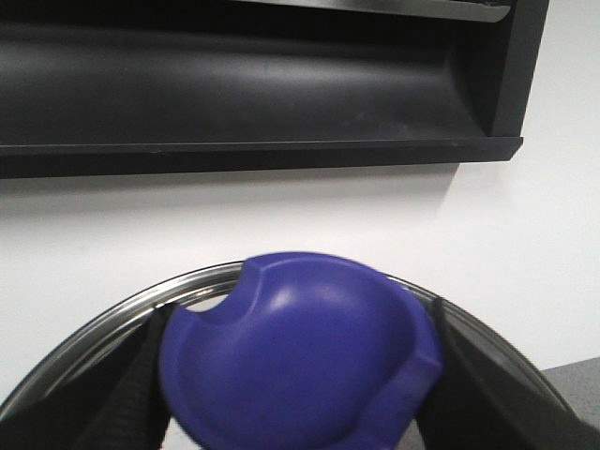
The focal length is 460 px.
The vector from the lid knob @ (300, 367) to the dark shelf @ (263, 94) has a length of 29.0 cm.
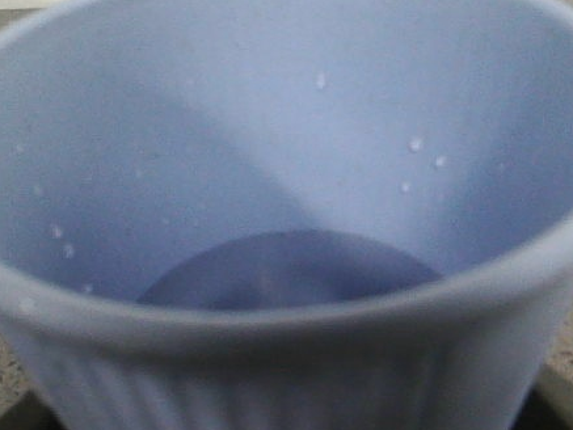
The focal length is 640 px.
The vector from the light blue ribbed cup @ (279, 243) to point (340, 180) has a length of 1.7 cm.
